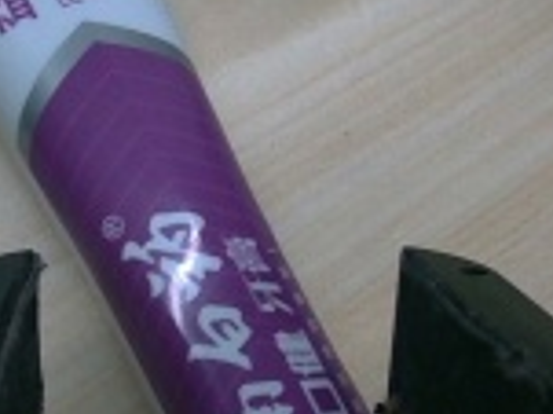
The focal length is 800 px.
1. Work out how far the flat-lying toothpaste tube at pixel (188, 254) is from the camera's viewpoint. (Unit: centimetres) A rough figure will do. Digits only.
11
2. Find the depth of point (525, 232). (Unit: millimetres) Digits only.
157
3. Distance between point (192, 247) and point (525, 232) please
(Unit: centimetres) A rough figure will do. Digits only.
7
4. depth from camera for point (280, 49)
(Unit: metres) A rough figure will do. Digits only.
0.16
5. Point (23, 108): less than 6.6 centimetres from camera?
no
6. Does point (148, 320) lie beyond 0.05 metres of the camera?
yes
